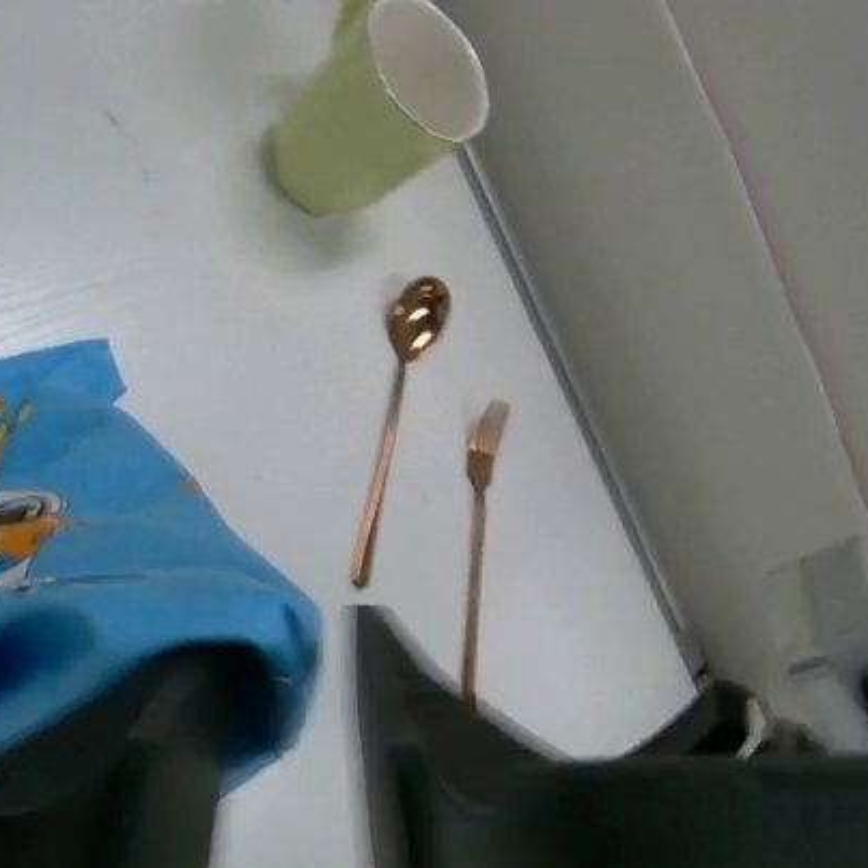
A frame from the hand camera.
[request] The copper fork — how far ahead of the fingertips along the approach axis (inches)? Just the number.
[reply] 12.6
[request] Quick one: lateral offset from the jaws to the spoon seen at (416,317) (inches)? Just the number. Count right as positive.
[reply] 2.7
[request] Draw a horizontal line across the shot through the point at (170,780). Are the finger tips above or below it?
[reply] above
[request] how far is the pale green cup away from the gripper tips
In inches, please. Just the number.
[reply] 15.1
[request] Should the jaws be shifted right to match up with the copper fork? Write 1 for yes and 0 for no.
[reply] 1
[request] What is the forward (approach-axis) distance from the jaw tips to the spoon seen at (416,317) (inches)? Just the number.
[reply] 14.0
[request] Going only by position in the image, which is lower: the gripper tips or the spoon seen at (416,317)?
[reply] the gripper tips
